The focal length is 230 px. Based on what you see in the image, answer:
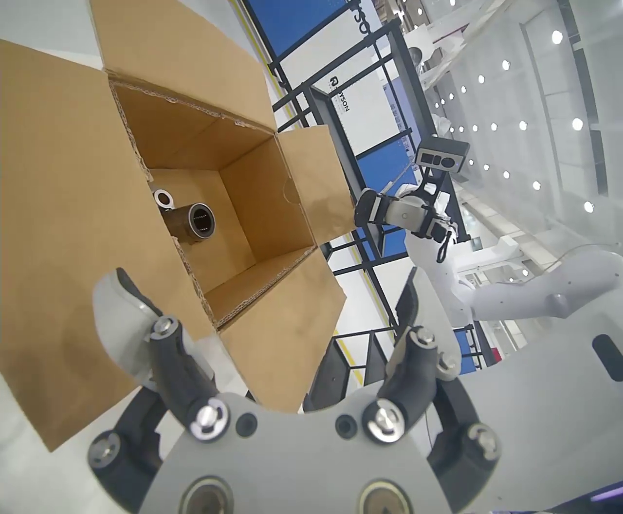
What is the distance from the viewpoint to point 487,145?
473.4 cm

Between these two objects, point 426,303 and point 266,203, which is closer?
point 426,303

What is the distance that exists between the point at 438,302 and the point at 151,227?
0.19 m

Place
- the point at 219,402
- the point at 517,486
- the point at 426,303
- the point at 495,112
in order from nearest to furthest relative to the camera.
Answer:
the point at 219,402 < the point at 426,303 < the point at 517,486 < the point at 495,112

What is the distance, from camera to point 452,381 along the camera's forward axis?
75 millimetres

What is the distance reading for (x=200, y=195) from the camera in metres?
0.43

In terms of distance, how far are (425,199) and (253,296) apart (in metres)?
0.34

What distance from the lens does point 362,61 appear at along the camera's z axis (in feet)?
7.74

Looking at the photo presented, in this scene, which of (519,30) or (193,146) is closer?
(193,146)

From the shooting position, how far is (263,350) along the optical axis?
0.23m

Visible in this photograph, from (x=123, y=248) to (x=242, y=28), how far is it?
325.6 cm

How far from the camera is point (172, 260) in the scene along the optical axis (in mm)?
180

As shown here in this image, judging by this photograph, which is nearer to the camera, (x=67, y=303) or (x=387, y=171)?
(x=67, y=303)

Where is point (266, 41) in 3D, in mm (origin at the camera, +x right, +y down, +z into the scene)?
(-348, -2467, 2491)

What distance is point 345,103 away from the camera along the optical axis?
2.55 meters

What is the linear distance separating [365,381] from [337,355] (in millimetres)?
487

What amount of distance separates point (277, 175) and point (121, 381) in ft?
1.33

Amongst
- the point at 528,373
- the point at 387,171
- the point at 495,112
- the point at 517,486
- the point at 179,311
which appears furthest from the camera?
the point at 495,112

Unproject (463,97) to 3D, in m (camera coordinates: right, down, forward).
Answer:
(3.404, -3.364, 4.526)

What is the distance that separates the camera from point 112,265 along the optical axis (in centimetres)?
14.0

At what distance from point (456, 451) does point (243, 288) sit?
0.28 meters

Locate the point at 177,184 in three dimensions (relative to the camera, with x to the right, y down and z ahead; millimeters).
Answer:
(-205, -131, 392)

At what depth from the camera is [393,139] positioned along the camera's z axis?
256.5cm
